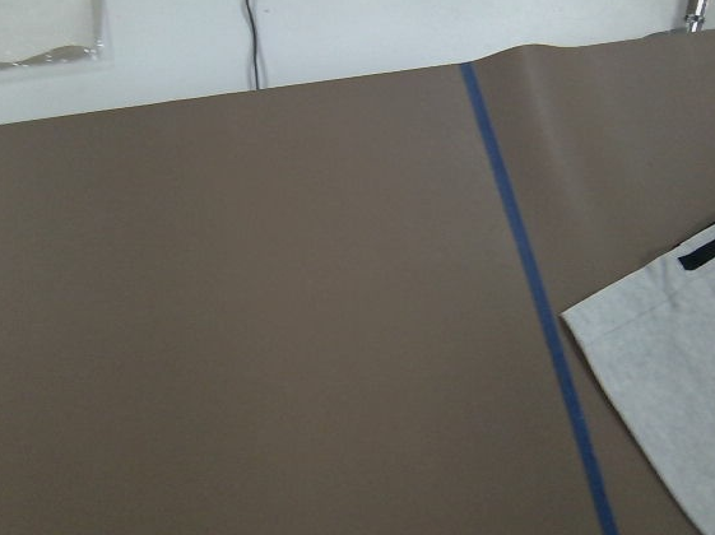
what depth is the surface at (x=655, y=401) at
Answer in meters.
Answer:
0.327 metres.
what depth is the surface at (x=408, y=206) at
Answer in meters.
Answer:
0.355 metres.
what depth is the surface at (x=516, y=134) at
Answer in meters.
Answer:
0.381 metres.
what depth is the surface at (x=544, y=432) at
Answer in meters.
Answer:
0.316 metres.
